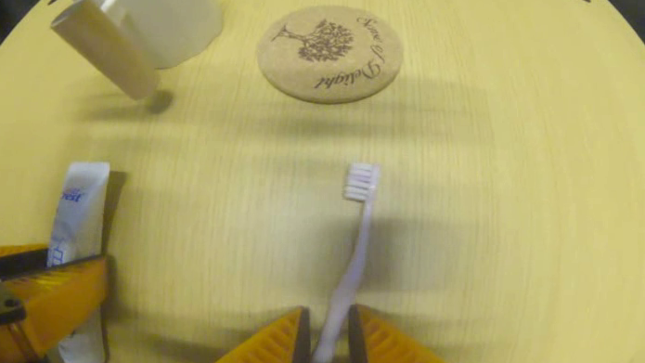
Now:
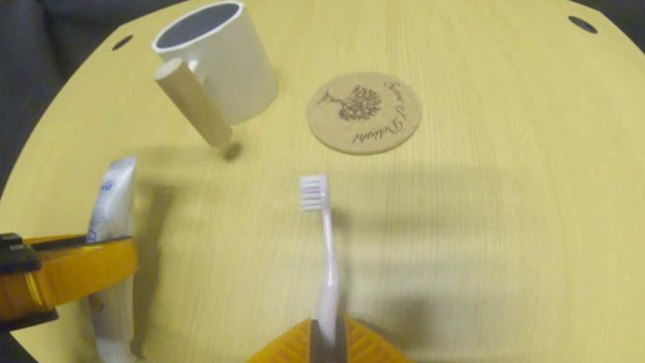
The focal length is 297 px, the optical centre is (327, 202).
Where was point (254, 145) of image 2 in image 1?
[190, 93]
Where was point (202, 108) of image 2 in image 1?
[124, 50]
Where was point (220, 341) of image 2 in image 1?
[172, 337]
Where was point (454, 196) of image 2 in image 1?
[441, 156]
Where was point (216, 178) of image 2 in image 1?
[142, 136]
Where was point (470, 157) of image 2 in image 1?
[458, 110]
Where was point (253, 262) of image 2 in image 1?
[197, 241]
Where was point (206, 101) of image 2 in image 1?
[129, 41]
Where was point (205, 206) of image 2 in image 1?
[136, 173]
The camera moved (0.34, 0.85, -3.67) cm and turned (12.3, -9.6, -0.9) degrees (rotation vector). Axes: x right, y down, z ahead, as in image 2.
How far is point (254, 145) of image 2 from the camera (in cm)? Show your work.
Same point in image 1: (190, 93)
Lens distortion: too large to triangulate
Depth ~ 20.4 cm
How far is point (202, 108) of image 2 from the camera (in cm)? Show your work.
Same point in image 1: (124, 50)
Lens distortion: too large to triangulate
Depth ~ 14.9 cm
